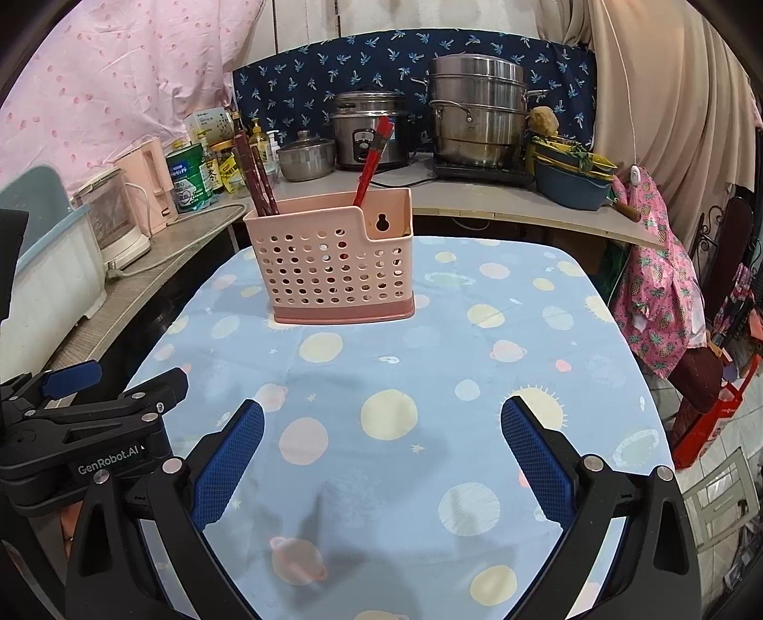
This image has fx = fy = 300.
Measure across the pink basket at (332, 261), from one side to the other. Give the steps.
True size ≈ 15.9 cm
Edges: (326, 194), (336, 323)
Size in the image = √((336 - 326)² + (323 - 194)²) = 129 px
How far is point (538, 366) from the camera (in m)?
0.286
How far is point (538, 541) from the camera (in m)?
0.157
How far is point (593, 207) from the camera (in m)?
0.582
